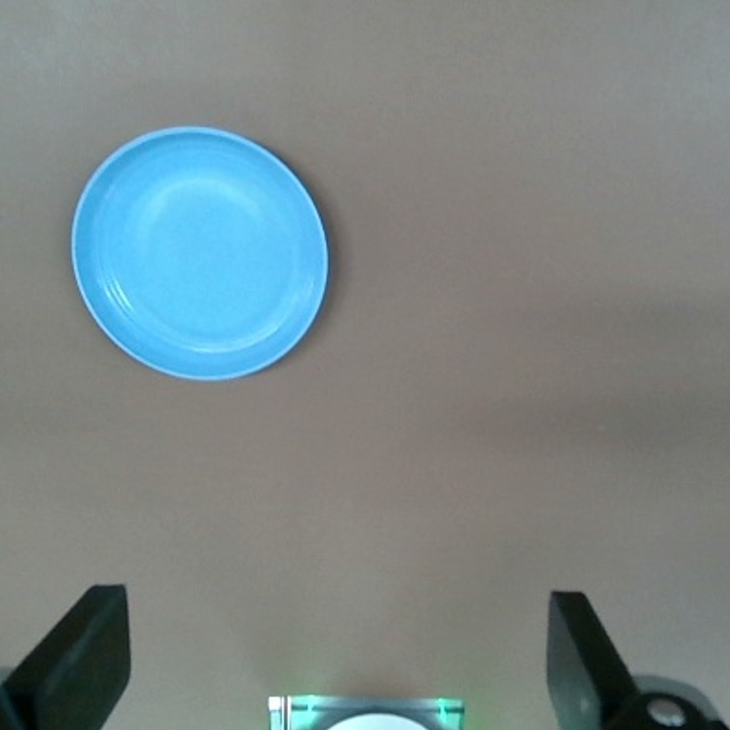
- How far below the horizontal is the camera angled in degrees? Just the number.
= 72
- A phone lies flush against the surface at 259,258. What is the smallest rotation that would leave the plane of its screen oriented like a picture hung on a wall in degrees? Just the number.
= 87
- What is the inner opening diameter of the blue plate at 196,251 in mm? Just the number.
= 187
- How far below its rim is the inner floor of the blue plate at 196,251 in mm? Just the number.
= 16
